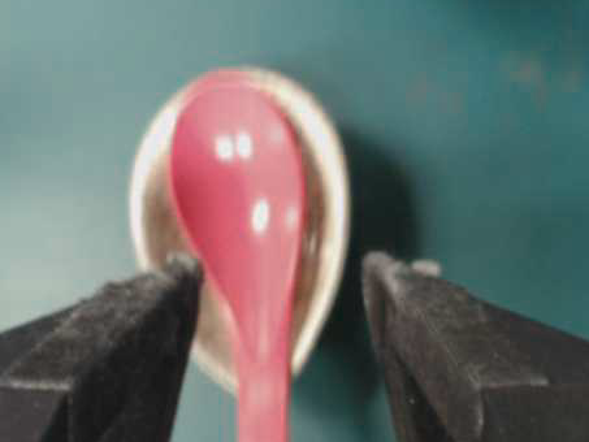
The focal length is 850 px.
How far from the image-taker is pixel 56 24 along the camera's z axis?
1.000 feet

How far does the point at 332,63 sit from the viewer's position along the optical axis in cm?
27.2

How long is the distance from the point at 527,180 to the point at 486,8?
5.7cm

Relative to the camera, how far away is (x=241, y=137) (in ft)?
0.774

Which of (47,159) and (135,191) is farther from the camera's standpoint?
(47,159)

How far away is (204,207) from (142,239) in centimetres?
2.1

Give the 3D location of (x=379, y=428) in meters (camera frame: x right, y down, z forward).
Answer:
(0.024, 0.058, 0.234)

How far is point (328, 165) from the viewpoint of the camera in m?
0.233

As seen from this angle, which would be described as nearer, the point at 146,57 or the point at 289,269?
the point at 289,269

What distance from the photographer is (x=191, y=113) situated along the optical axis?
241 mm

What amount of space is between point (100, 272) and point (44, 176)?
0.138ft

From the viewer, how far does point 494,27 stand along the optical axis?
26.1cm

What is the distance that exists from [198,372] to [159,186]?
5.7 cm

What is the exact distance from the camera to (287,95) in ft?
0.784

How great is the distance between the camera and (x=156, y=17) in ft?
0.966

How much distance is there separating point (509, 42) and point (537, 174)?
0.043 metres

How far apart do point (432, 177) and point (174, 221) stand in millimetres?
78

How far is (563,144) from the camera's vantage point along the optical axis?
0.806ft

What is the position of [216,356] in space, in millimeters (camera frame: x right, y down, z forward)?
(-21, 37, 229)

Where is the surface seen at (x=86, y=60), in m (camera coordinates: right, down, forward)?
(-0.073, -0.056, 0.297)
